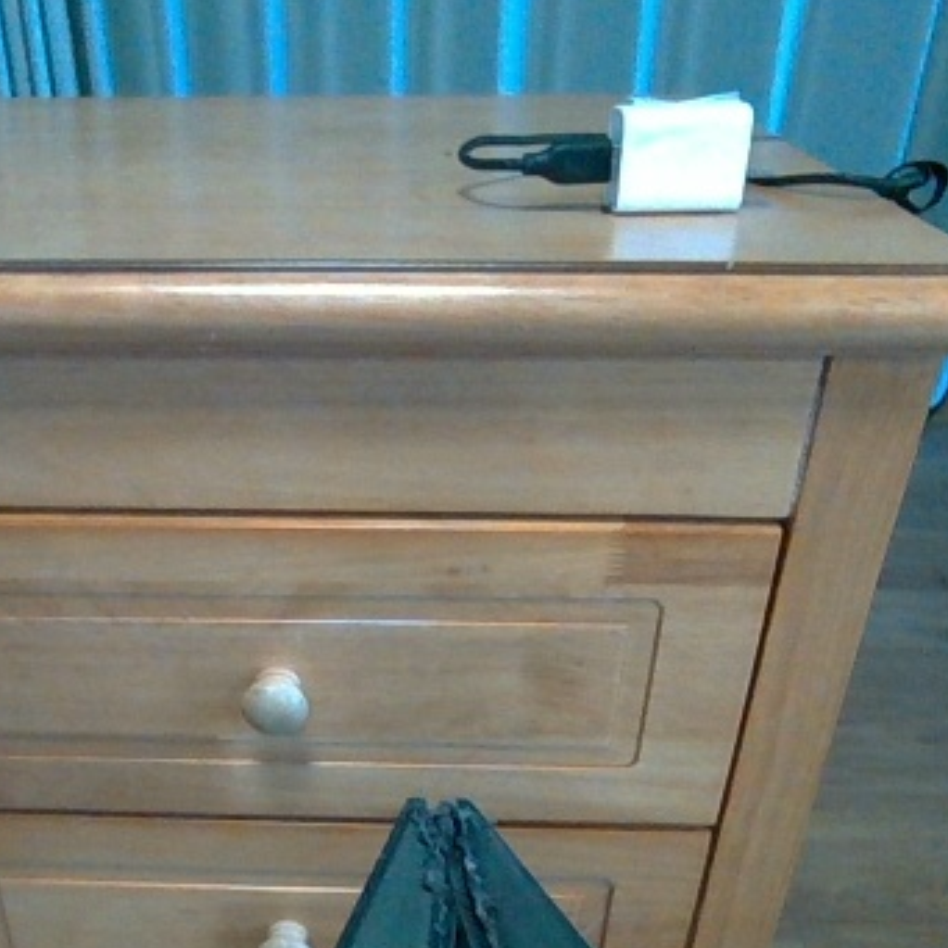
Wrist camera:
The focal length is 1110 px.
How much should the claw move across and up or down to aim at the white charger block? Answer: Needs 120 millimeters to the right and 6 millimeters up to point at the white charger block.
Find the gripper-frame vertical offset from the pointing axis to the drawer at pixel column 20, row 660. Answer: The TCP, moving up or down in the tool frame to center on the drawer at pixel column 20, row 660, needs to go 181 millimeters down.
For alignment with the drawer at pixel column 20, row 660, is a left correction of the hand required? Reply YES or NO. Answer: YES
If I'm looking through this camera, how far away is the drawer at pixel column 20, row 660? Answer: Estimated at 443 millimeters.
